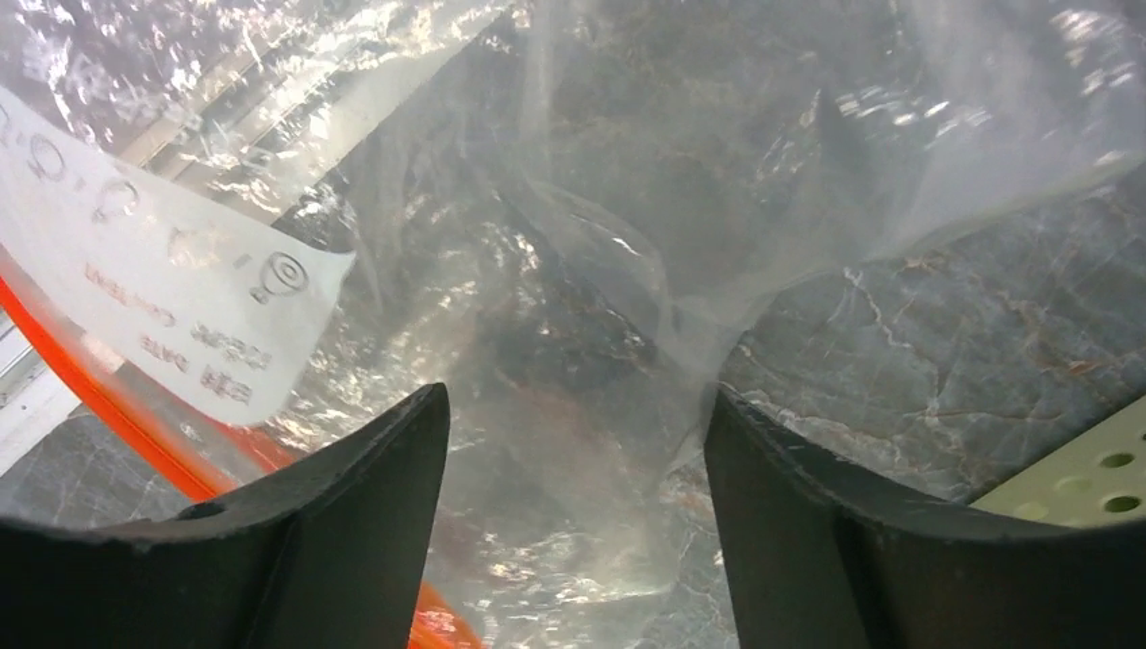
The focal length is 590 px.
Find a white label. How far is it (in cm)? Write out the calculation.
Position in the image: (188, 284)
Endpoints: (100, 338), (173, 184)
Span in pixels = √((173 − 100)² + (338 − 184)²) = 170 px
True span ≈ 5.3 cm
Distance = focal length × true span ÷ span in pixels = 590 × 5.3 ÷ 170 = 18.4 cm
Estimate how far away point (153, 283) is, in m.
0.179
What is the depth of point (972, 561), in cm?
4.7
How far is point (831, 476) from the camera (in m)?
0.087
